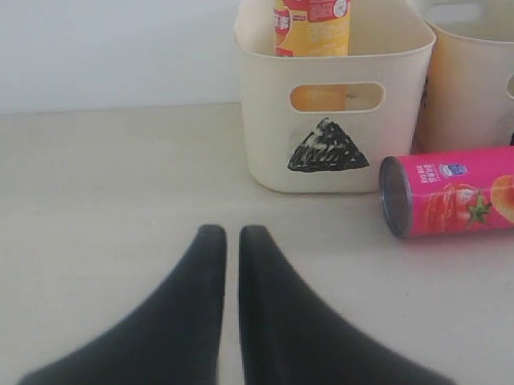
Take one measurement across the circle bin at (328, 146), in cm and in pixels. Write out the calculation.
Actual span ≈ 15.8 cm
Edge pixels: (241, 91), (421, 91)
Span in pixels = 421 - 241 = 180 px
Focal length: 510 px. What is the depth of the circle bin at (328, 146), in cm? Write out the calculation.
Depth = focal length · actual span / span in pixels = 510 · 15.8 / 180 = 44.8 cm
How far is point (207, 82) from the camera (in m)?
0.683
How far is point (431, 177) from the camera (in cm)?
39.6
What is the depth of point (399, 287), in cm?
38.0
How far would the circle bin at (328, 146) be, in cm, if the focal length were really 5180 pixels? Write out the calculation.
Depth = focal length · actual span / span in pixels = 5180 · 15.8 / 180 = 454.7 cm
